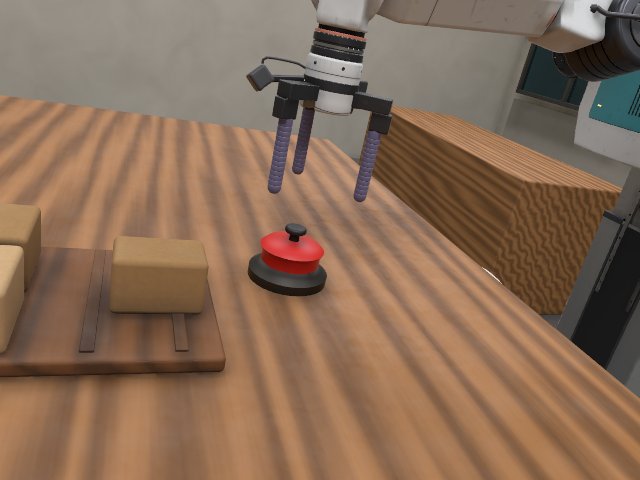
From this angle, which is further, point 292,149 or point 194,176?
point 292,149

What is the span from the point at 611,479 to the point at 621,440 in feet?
0.227

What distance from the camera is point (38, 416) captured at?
40.8 cm

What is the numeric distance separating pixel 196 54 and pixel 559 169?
3060 millimetres

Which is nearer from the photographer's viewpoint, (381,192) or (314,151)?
(381,192)

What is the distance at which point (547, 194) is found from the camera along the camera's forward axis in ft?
8.087

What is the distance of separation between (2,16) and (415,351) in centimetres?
454.4

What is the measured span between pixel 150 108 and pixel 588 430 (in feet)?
14.951

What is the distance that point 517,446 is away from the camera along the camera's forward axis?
48.7 cm

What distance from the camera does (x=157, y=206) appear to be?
0.844 metres

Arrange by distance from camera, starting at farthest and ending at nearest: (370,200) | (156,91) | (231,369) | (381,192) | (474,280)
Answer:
(156,91) > (381,192) > (370,200) > (474,280) > (231,369)

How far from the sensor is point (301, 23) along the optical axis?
462.1 cm

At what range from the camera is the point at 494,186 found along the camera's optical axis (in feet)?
8.468

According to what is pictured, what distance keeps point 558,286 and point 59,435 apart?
8.985 feet

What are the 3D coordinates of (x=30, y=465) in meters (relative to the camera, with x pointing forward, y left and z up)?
(0.367, 0.199, -0.155)

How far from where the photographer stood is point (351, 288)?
0.715 meters

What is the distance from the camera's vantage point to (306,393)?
496mm

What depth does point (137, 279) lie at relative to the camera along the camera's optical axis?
50.9 cm

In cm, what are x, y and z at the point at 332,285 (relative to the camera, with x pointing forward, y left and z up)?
(71.2, -1.7, -6.0)

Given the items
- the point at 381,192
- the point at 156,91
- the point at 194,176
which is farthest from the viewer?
the point at 156,91

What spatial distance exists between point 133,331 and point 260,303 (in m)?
0.167

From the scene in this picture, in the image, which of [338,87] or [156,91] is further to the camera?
[156,91]

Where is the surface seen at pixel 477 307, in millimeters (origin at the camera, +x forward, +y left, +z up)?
(738, -217, -93)
